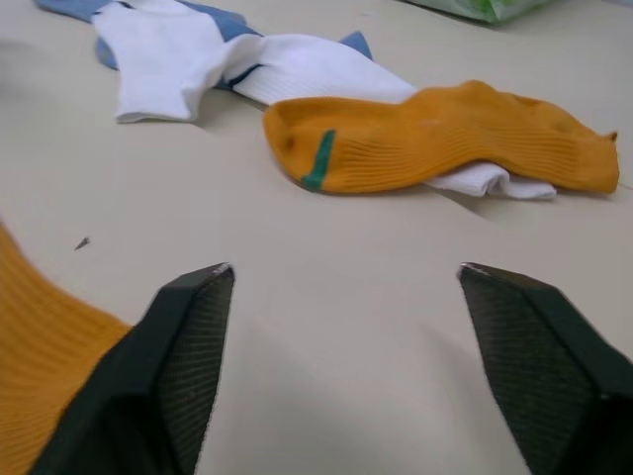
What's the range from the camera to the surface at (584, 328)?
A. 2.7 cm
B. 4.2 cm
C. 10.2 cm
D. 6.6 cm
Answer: D. 6.6 cm
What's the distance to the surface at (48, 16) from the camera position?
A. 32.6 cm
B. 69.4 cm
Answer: A. 32.6 cm
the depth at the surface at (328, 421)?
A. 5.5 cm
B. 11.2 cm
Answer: B. 11.2 cm
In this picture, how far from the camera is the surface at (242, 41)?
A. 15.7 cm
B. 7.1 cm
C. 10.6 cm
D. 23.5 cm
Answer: D. 23.5 cm
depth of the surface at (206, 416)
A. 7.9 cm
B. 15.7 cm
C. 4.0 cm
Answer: A. 7.9 cm
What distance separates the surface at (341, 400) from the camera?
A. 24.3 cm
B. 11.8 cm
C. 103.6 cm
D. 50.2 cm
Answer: B. 11.8 cm
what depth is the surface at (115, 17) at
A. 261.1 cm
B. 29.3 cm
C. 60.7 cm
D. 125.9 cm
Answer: B. 29.3 cm
